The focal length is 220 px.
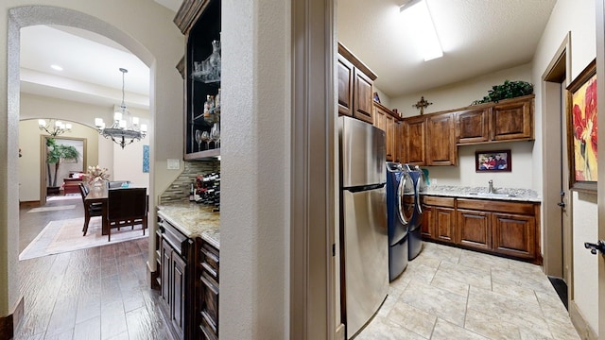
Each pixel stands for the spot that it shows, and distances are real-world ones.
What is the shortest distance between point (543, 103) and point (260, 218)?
11.1 ft

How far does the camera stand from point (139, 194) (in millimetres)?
3812

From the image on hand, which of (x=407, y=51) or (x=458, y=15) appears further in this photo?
(x=407, y=51)

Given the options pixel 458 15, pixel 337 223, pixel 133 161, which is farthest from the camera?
pixel 133 161

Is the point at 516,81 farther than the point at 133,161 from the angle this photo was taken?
No

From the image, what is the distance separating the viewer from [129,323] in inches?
67.7

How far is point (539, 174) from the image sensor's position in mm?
2725

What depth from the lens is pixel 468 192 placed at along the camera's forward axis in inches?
145

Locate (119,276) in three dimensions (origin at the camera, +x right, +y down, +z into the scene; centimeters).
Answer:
(-210, 122, 247)

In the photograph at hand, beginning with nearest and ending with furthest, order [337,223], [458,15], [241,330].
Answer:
[241,330], [337,223], [458,15]

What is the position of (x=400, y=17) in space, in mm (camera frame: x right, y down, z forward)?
(1013, -1581, 2229)

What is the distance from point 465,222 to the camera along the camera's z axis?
3189 millimetres

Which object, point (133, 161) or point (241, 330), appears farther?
point (133, 161)

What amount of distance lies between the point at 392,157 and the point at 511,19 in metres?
2.12

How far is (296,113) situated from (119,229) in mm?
5187

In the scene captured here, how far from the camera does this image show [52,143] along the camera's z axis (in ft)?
28.4

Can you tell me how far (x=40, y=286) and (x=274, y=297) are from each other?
10.0ft

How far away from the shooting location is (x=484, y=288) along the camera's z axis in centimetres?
219

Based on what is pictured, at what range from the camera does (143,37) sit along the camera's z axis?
7.18 ft

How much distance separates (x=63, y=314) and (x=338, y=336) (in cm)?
229

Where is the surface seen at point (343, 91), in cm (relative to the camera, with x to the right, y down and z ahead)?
(33, -64, 174)

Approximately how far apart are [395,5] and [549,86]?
6.24 feet

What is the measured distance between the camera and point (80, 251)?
122 inches
